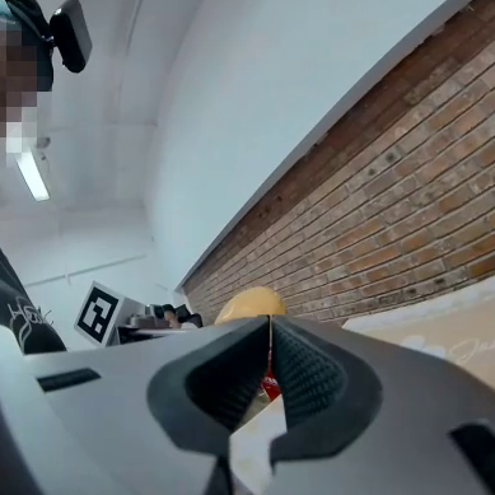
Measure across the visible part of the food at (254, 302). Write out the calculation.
True size ≈ 6.3 cm
Edges: (223, 307), (281, 299)
Apparent size = √((281 - 223)² + (307 - 299)²) = 59 px
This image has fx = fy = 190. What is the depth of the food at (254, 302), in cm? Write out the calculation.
Distance from the camera = focal length · true size / apparent size = 190 · 6.3 / 59 = 20.3 cm
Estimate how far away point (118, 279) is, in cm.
241.0
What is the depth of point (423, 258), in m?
0.566
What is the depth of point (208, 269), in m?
1.887
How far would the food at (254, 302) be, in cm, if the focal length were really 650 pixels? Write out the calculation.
Distance from the camera = focal length · true size / apparent size = 650 · 6.3 / 59 = 69.4 cm
